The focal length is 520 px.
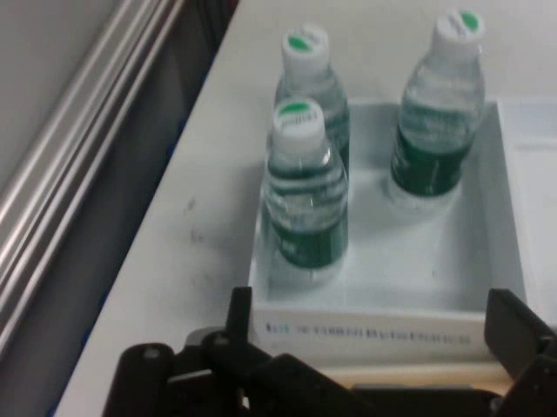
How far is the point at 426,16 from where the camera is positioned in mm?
625

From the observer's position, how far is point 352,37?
62.3 centimetres

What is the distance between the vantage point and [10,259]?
541mm

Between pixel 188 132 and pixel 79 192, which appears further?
pixel 79 192

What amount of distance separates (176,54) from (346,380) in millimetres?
707

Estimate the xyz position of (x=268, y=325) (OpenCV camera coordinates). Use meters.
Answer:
(-0.008, 0.089, 0.398)

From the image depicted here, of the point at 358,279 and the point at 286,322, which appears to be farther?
the point at 358,279

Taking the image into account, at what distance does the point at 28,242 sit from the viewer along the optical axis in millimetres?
567

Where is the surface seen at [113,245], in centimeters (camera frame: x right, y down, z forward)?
(-25.5, 5.8, 81.5)

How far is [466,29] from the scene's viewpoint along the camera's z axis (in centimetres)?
33.7

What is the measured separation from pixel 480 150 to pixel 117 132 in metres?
0.459

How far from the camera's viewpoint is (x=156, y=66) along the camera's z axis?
86.7 cm

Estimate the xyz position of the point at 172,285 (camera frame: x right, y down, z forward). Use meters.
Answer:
(-0.097, 0.071, 0.479)

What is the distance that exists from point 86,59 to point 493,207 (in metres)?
0.542

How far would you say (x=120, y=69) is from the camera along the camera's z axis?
70.7 cm

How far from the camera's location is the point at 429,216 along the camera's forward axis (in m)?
0.481

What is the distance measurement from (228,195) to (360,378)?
220mm

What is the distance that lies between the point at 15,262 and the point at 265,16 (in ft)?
1.338

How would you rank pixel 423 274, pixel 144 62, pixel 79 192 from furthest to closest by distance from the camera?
pixel 144 62 > pixel 79 192 > pixel 423 274

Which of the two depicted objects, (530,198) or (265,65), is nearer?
(530,198)

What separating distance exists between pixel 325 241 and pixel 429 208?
129 millimetres

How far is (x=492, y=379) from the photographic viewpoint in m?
0.394

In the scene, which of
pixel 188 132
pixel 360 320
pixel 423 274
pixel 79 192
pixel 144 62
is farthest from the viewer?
pixel 144 62
